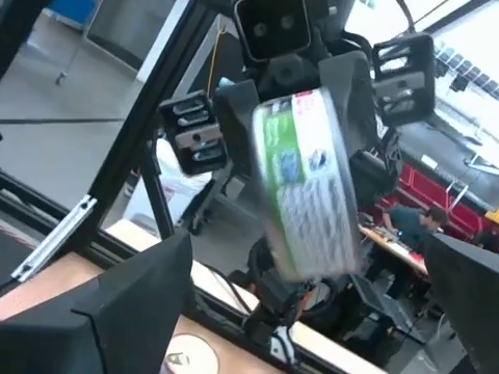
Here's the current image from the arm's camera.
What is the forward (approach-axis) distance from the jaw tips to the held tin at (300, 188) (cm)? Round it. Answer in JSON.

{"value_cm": 2}

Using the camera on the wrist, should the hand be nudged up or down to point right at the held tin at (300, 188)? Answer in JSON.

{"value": "up"}

